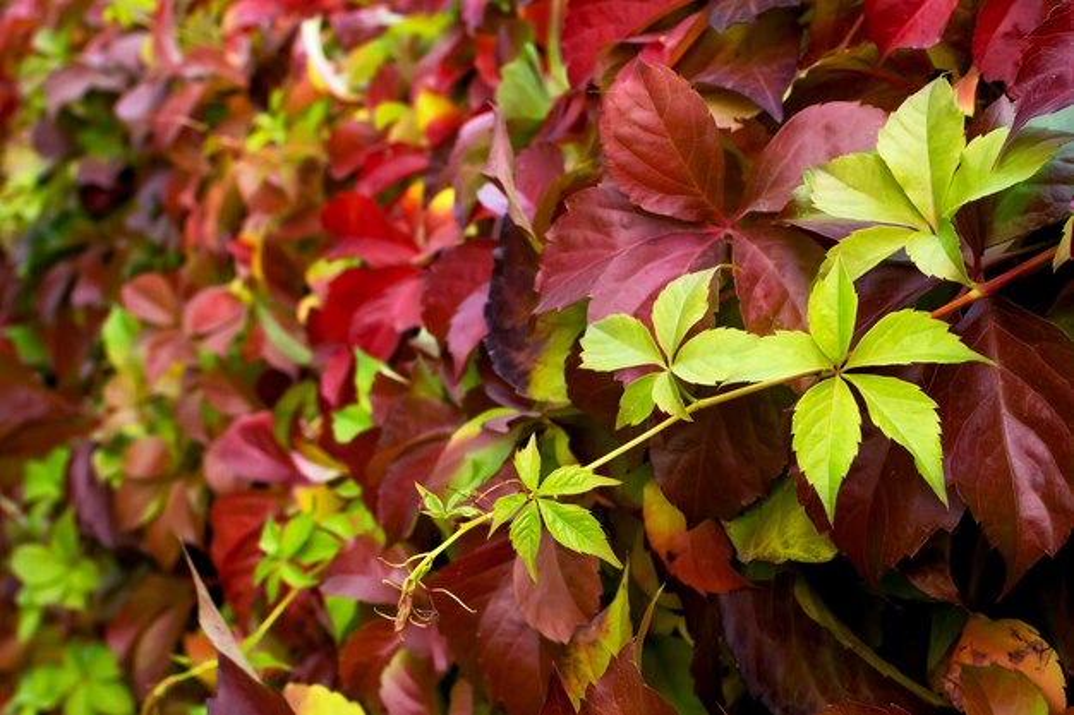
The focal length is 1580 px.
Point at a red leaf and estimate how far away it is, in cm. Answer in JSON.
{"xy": [616, 254], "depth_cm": 59.4}
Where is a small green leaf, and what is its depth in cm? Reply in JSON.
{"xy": [910, 342], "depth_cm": 50.4}
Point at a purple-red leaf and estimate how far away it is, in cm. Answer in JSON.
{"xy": [663, 144], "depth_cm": 59.4}
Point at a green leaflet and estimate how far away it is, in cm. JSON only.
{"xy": [925, 146], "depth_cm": 53.8}
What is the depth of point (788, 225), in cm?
57.9
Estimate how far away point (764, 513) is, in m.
0.593
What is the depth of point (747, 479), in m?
0.579
